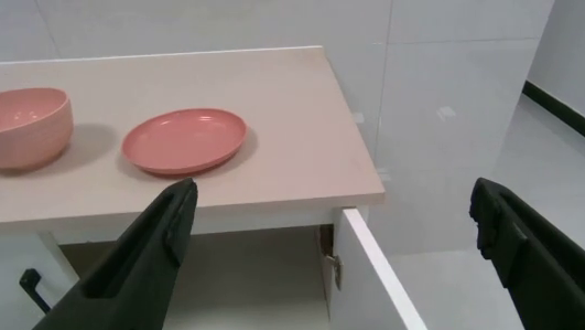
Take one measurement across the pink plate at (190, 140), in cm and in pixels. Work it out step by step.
Physical size: about 16.5 cm
Opposite edges: (122, 146), (245, 137)
Apparent size = sqrt((245 - 122)^2 + (146 - 137)^2) = 123 px
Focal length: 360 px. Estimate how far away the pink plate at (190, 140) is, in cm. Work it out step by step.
Depth = focal length * physical size / apparent size = 360 * 16.5 / 123 = 48.3 cm
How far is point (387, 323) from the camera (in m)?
0.346
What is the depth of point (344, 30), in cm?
85.1
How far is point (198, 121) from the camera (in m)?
0.548
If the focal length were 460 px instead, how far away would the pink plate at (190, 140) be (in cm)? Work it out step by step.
Depth = focal length * physical size / apparent size = 460 * 16.5 / 123 = 61.7 cm
